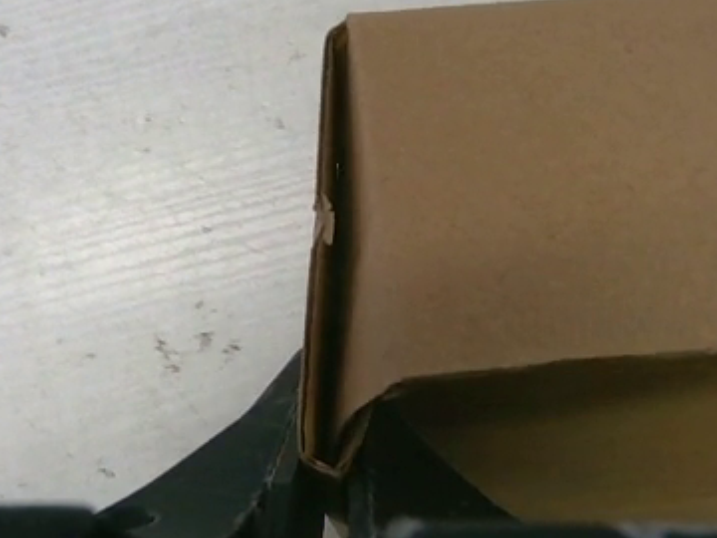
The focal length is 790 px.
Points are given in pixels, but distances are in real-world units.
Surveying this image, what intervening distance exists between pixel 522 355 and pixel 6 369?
17.4 centimetres

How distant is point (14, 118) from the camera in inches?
8.64

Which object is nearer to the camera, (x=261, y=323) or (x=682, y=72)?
(x=682, y=72)

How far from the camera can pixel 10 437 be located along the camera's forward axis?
8.38 inches

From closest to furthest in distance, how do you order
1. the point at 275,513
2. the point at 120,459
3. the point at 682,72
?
the point at 275,513 < the point at 682,72 < the point at 120,459

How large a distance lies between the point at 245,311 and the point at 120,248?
39mm

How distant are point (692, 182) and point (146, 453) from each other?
0.549ft

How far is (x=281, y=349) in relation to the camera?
21.9 centimetres

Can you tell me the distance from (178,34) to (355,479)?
172mm

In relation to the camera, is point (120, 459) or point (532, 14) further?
point (120, 459)

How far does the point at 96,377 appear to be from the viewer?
8.49 inches

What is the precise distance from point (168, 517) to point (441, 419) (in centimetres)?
12.4

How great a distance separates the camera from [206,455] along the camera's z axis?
0.311 feet

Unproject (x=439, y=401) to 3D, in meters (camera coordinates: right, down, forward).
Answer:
(0.020, 0.033, 0.193)

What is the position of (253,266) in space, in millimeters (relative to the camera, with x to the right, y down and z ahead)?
(-29, -1, 221)

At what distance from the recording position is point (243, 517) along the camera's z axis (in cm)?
7.4

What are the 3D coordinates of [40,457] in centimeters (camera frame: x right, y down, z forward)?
(-8.7, 5.2, 21.3)

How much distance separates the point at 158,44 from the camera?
0.223 meters

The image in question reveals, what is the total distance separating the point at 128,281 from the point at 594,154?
0.154m

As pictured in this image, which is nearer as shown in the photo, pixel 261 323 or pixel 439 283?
pixel 439 283

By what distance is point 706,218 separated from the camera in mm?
92

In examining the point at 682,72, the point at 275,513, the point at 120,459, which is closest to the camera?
the point at 275,513

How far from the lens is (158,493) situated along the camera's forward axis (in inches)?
3.25
